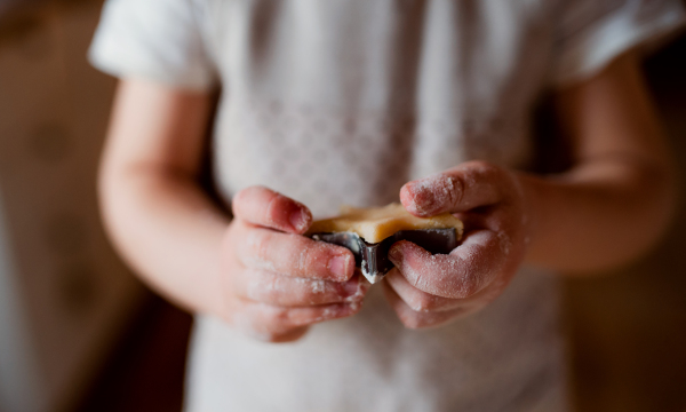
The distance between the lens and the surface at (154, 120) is 35 cm.
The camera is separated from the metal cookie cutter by 25 cm.
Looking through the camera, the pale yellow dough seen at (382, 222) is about 25 cm away.
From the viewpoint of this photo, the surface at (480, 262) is 26 cm away.
